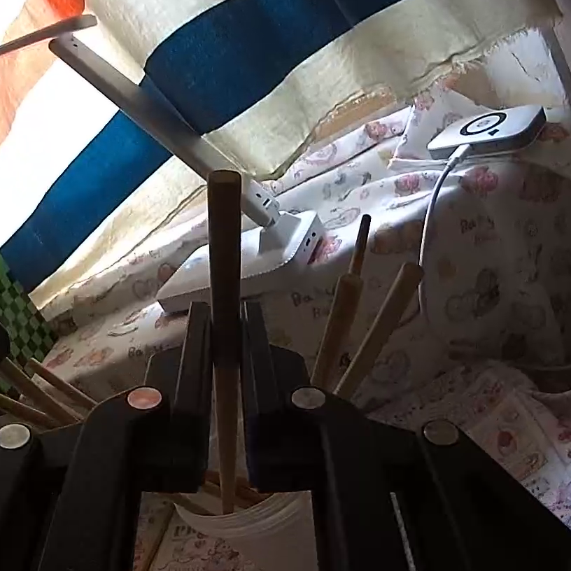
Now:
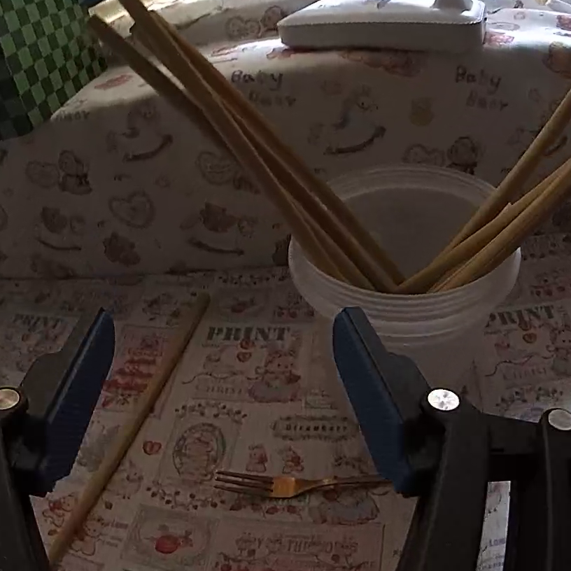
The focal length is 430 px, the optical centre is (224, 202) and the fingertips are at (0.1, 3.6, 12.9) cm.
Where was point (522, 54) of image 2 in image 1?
[346, 257]
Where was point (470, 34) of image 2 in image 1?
[287, 272]
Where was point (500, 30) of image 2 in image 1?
[338, 229]
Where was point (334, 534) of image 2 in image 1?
out of view
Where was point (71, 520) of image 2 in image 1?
out of view
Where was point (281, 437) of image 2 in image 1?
out of view
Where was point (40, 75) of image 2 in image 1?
[4, 368]
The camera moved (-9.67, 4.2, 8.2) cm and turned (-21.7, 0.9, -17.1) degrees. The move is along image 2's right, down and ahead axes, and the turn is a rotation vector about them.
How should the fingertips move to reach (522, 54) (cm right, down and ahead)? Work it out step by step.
In image 1: (346, 257)
Lens distortion: too large to triangulate
Depth ≈ 20.1 cm
Right of the camera ≈ 17.8 cm
Down from the camera ≈ -8.9 cm
From the fingertips = (right, down, depth) − fingertips = (17.8, -8.9, 20.1) − (0.1, 3.6, 12.9) = (17.7, -12.5, 7.2) cm
Between the fingers? no
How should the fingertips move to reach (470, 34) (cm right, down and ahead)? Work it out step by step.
In image 1: (287, 272)
Lens distortion: too large to triangulate
Depth ≈ 19.2 cm
Right of the camera ≈ 13.3 cm
Down from the camera ≈ -9.1 cm
From the fingertips = (right, down, depth) − fingertips = (13.3, -9.1, 19.2) − (0.1, 3.6, 12.9) = (13.2, -12.7, 6.3) cm
Between the fingers? no
